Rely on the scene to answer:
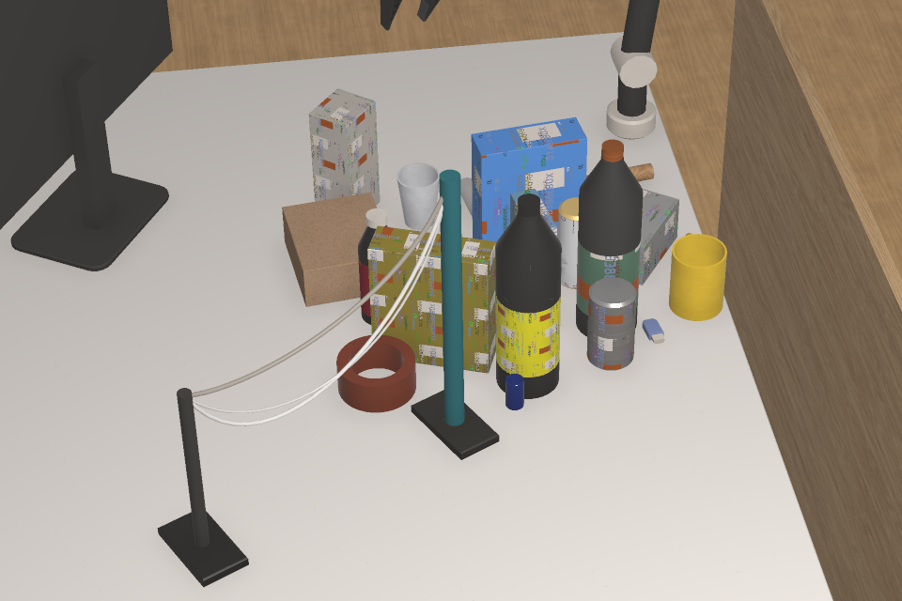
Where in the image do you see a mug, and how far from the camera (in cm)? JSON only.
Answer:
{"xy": [697, 277], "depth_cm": 318.8}

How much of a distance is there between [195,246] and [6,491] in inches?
22.09

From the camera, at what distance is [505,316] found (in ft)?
9.973

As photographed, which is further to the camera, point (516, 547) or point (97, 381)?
point (97, 381)

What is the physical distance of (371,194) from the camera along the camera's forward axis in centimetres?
337.3

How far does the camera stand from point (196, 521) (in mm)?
2856

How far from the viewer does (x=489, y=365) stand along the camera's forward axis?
315.3 centimetres

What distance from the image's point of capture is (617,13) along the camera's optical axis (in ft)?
16.957

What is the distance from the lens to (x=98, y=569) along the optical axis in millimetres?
2879

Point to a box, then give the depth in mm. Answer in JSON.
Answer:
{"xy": [524, 168], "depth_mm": 3245}

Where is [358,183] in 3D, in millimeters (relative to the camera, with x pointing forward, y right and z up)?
(3389, -139, 176)

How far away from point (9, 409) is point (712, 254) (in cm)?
101.9

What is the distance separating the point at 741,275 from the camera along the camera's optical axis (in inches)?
156.97

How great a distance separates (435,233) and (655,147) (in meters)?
0.819

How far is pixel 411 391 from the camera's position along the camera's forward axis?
3.112 metres

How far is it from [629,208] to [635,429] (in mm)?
300

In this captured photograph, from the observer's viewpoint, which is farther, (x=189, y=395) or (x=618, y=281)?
(x=618, y=281)

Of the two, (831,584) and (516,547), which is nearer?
(516,547)

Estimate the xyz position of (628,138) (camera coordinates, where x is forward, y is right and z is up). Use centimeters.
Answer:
(358.1, 28.2, 25.8)
